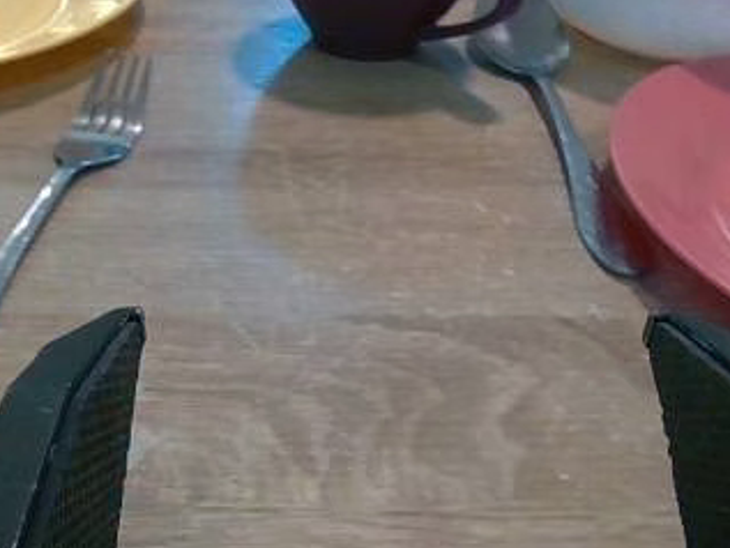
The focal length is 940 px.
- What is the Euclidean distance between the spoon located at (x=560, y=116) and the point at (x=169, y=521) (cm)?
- 21.9 centimetres
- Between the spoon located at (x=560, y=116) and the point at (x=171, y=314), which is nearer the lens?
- the point at (x=171, y=314)
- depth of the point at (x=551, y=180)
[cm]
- 32.3 centimetres
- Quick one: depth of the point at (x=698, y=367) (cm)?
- 9.9 centimetres
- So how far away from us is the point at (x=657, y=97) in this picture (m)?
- 0.336 metres
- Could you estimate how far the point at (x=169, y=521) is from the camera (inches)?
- 7.6 inches
